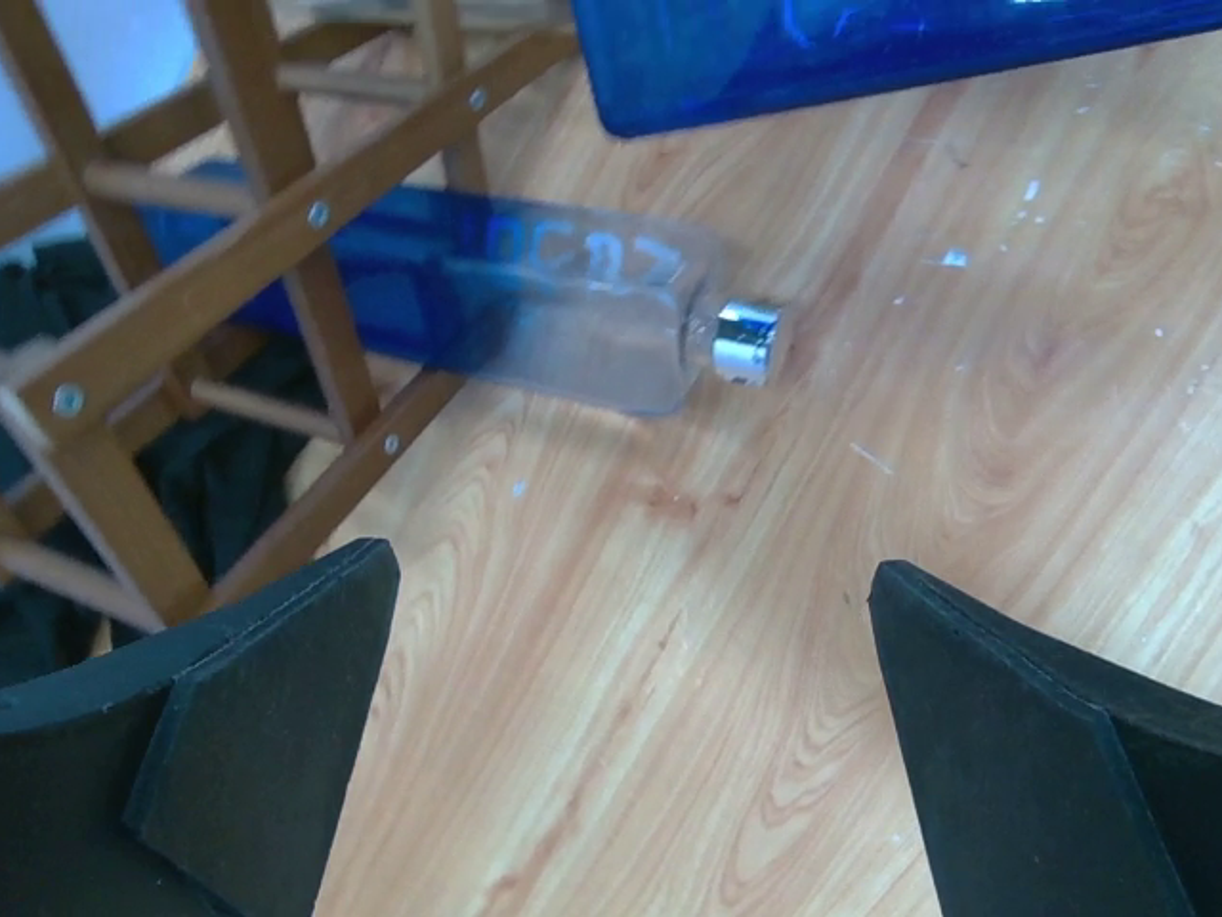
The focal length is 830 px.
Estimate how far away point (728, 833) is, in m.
0.377
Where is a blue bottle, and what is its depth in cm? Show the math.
Position in the image: (562, 300)
Opposite edges: (541, 389), (569, 206)
Apparent size = √((569 - 541)² + (389 - 206)²) = 185 px
Real size ≈ 7.5 cm
Depth = focal length × real size / apparent size = 830 × 7.5 / 185 = 33.6 cm
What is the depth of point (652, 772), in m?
0.391
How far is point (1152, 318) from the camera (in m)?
0.331
